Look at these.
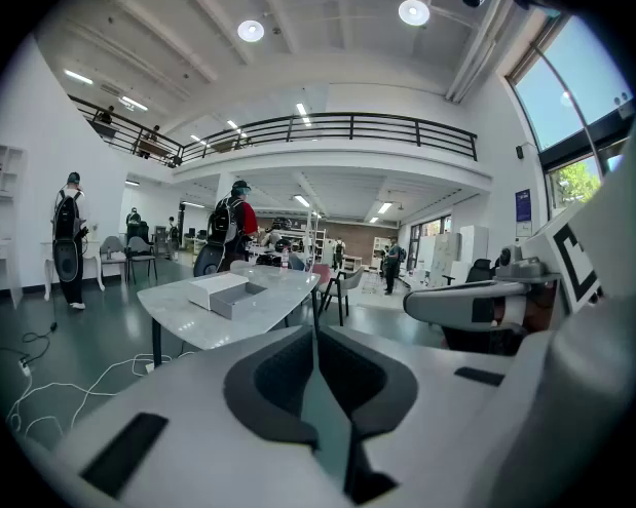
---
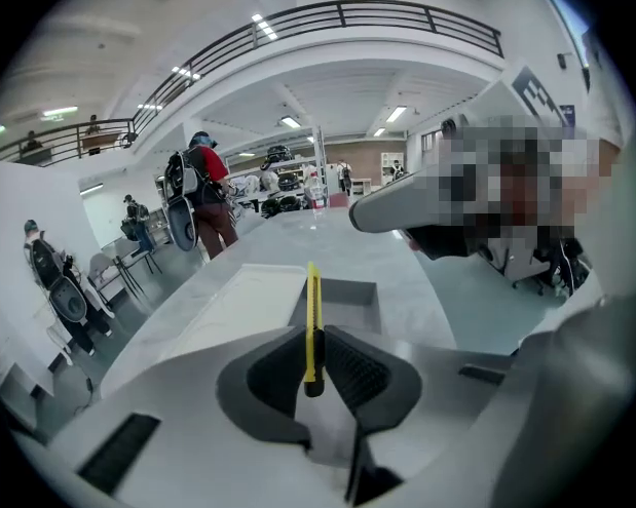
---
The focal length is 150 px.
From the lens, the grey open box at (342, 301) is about 0.29 metres away.
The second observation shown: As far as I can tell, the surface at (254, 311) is 0.21 metres from the camera.
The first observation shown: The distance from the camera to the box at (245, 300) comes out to 0.53 metres.
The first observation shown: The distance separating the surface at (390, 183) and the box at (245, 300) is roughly 3.90 metres.
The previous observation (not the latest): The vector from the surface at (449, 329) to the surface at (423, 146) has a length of 3.52 metres.
